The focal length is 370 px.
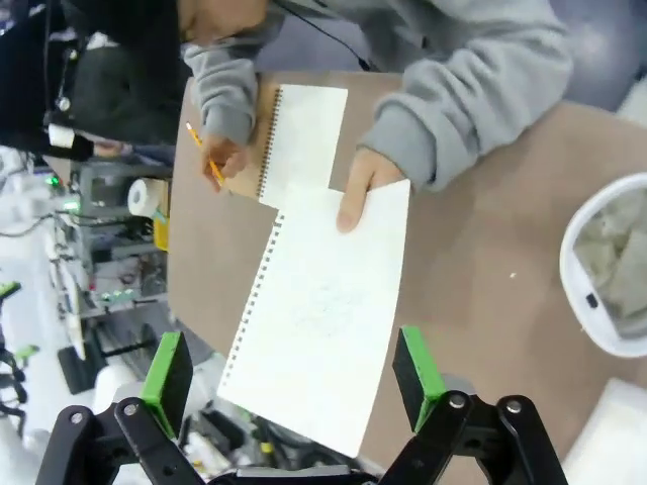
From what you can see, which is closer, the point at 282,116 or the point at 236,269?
the point at 282,116

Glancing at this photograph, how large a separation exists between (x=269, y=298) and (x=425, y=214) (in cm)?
24.0

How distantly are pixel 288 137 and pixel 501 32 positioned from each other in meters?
0.37

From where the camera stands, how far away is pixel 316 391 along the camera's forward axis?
10.48 inches

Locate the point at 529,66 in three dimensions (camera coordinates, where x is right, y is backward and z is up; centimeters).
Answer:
(20.4, -29.2, 18.3)

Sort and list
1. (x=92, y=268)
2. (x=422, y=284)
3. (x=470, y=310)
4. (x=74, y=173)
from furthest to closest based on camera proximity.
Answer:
1. (x=92, y=268)
2. (x=74, y=173)
3. (x=422, y=284)
4. (x=470, y=310)

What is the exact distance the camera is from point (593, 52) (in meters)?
0.87

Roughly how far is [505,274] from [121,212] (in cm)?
230.1

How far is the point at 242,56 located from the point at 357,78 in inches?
10.76

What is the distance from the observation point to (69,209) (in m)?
1.90

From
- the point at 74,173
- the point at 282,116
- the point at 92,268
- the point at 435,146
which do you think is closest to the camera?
the point at 435,146

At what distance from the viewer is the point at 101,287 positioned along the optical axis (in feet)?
7.66

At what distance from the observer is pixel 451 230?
1.420 feet

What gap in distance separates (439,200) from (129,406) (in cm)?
41.5

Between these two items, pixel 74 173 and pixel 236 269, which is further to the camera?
pixel 74 173

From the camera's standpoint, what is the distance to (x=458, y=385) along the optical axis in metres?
0.11

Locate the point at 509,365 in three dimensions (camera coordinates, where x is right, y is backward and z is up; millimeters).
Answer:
(230, -400, -141)

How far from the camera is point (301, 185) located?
575 millimetres

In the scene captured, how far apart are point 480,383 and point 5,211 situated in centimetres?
239.8

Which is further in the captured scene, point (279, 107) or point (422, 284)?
point (279, 107)

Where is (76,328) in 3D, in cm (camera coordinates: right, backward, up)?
(-164.7, -203.3, -52.1)

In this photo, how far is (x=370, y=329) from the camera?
10.59 inches

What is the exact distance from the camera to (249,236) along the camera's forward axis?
671mm
